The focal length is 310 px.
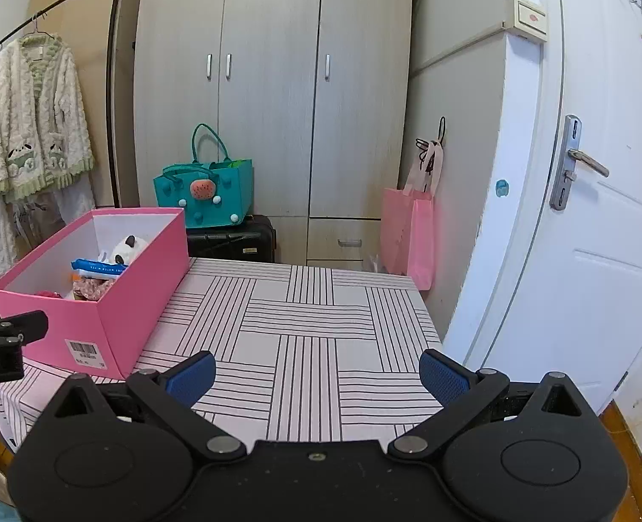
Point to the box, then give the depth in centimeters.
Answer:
[120,306], 28.0 centimeters

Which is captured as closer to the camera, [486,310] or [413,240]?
[486,310]

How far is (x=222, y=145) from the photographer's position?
41.87 inches

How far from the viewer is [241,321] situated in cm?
41.1

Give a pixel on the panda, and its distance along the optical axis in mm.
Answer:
(129, 246), 433 mm

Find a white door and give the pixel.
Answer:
(596,242)

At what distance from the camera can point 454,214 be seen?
746 millimetres

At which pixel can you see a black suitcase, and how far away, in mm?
(235,242), 1027 mm

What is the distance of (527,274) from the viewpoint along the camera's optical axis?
65.0 centimetres

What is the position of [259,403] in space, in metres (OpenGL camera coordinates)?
(-0.062, -0.143, -0.291)

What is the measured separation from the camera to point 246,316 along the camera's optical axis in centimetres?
42.2

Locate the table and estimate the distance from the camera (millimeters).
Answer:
(311, 327), 413 millimeters

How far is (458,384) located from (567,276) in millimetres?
814

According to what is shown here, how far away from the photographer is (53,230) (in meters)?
1.190

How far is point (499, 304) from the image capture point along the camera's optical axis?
0.690m

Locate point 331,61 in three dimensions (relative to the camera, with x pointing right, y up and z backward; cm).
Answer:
(4.2, 73.3, -99.0)

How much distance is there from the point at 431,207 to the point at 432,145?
0.190 meters

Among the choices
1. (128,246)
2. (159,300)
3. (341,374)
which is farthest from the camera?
(128,246)

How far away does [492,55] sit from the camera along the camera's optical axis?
502 millimetres

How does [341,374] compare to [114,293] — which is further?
[341,374]

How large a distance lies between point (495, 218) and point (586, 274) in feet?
1.214

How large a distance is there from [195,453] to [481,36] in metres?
0.832
